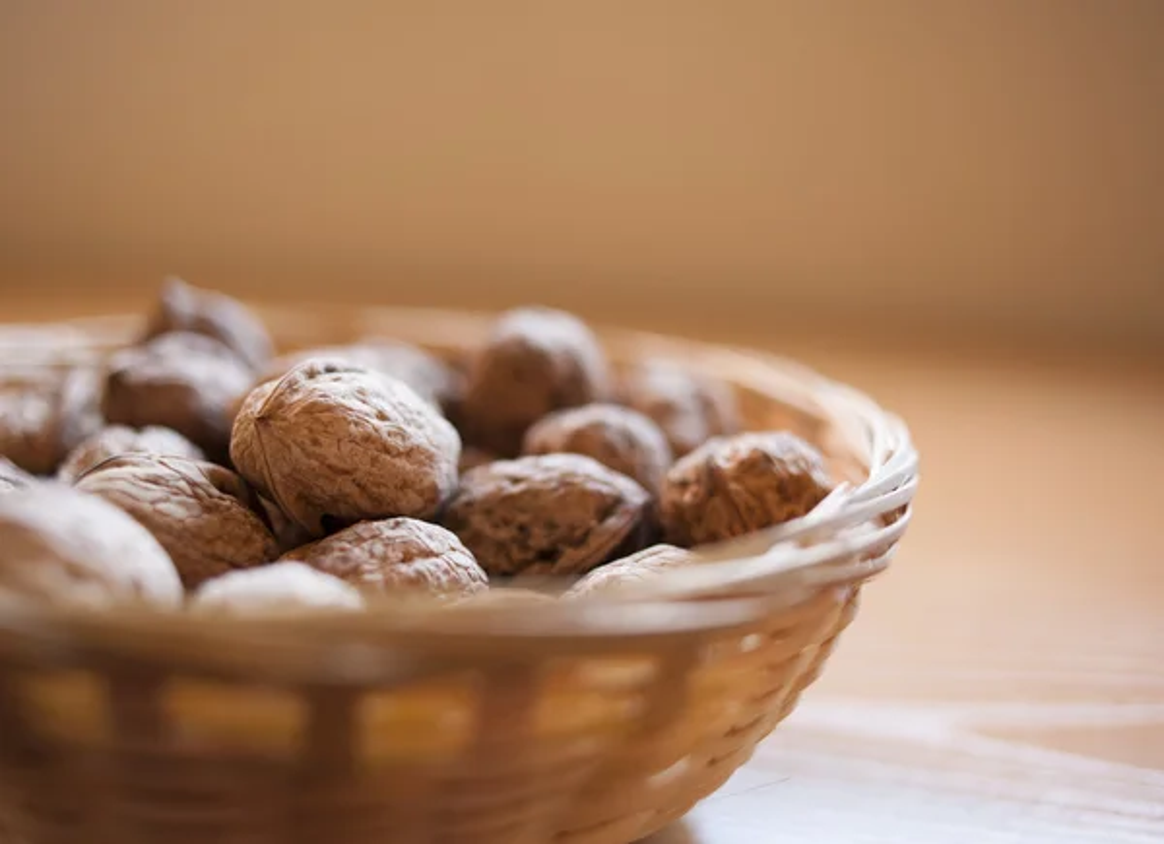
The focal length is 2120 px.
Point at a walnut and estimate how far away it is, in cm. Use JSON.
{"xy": [344, 447], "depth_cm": 36.7}
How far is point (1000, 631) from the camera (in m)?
0.45
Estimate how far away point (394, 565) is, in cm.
34.4
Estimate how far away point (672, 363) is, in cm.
48.7
